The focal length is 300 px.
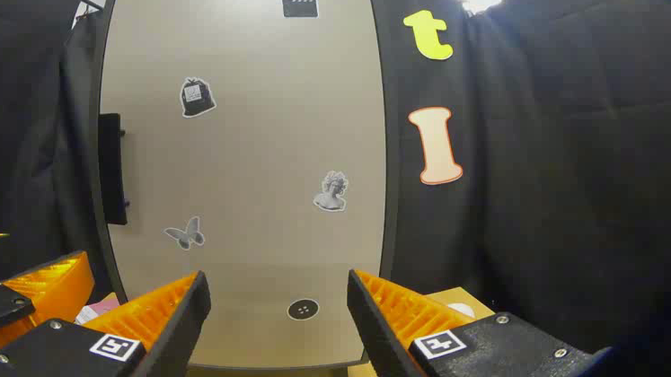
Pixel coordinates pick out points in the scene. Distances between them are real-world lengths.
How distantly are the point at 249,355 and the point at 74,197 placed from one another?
2.443 ft

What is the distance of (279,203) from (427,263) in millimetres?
961

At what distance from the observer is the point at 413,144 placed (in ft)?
3.570

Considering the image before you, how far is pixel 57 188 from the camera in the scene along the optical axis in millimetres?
566

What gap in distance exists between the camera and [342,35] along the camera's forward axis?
0.963 feet

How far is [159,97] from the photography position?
0.271m

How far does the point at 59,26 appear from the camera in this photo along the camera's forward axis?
0.600 meters

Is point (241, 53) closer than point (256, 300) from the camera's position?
Yes

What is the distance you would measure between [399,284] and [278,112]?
1109 millimetres

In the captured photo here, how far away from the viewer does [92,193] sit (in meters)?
0.261

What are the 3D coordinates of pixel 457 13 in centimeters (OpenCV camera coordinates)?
(55.7, -76.9, 89.7)

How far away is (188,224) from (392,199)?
24.4cm

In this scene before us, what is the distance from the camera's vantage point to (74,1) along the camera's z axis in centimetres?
67.5

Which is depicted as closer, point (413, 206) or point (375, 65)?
point (375, 65)

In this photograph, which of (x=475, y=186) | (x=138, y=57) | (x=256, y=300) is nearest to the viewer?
(x=138, y=57)

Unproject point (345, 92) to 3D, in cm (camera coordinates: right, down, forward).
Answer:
(1.4, -12.2, 30.7)

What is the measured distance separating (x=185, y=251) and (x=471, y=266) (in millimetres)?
952

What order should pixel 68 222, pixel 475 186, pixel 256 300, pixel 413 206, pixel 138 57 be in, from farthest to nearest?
1. pixel 413 206
2. pixel 475 186
3. pixel 68 222
4. pixel 256 300
5. pixel 138 57

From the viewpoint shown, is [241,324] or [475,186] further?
[475,186]

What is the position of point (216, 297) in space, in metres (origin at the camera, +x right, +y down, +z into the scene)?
(-0.145, 0.169, 0.330)

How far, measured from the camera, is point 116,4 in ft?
0.745

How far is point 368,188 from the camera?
333 mm

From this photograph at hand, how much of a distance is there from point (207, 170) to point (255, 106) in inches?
3.94
